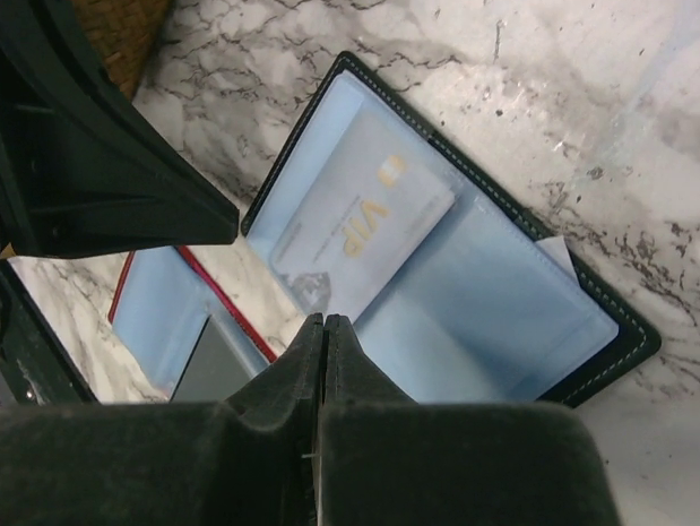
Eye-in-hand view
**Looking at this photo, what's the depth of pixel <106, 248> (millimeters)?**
189 mm

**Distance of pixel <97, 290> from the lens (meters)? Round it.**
0.36 m

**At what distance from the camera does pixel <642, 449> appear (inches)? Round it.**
5 in

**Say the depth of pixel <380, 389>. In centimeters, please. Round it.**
8 cm

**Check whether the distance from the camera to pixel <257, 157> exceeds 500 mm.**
no

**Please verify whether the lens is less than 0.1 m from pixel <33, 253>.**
no

